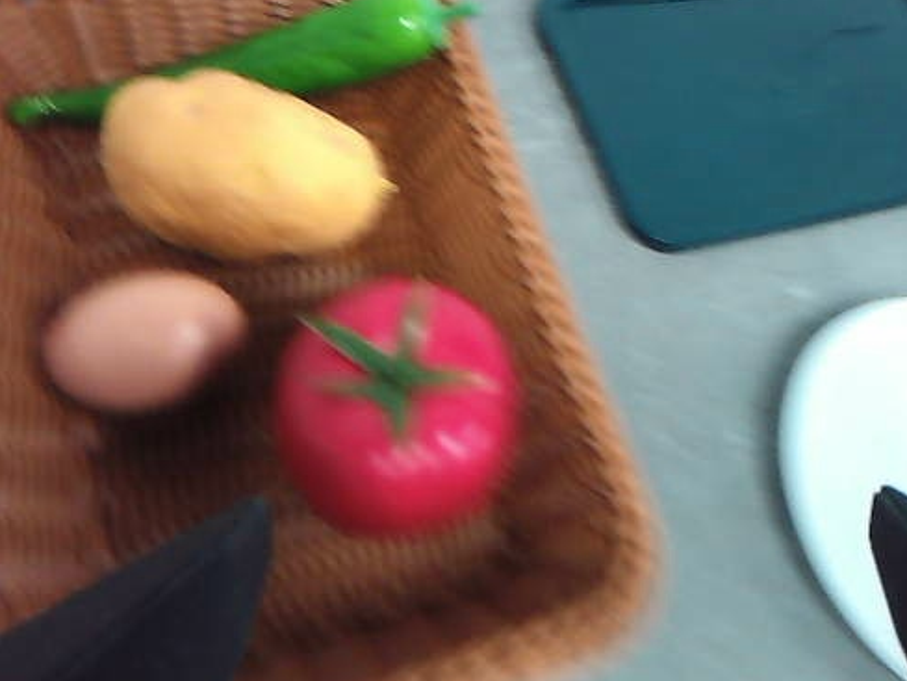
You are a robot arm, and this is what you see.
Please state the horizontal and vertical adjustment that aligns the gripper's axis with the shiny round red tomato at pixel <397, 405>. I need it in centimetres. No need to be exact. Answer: It's 5 cm left and 4 cm down in the gripper's frame.
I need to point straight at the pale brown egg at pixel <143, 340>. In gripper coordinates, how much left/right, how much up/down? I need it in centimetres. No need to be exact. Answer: To line the gripper up with the pale brown egg at pixel <143, 340> in its own frame, it should move 14 cm left and 3 cm down.
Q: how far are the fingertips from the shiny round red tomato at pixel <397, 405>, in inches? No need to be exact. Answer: approx 5 in
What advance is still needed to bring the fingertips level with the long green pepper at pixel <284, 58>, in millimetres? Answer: 240 mm forward.
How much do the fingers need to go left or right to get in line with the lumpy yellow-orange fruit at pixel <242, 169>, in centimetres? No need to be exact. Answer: 11 cm left, roughly.
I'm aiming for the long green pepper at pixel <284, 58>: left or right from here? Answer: Left, I think.
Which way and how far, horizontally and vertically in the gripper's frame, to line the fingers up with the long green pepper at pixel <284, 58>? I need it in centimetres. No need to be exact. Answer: The alignment correction needed for the long green pepper at pixel <284, 58> in the gripper's own frame is 11 cm left and 5 cm up.
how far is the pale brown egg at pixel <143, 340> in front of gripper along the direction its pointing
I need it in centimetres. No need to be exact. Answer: It's 15 cm.
